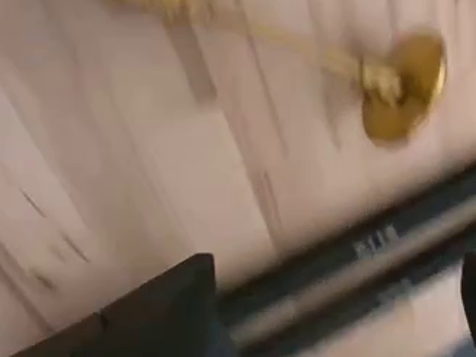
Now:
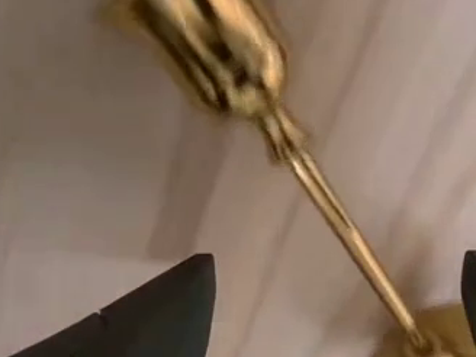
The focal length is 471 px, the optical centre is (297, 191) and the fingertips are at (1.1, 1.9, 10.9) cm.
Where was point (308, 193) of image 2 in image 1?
[256, 41]
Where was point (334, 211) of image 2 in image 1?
[279, 40]
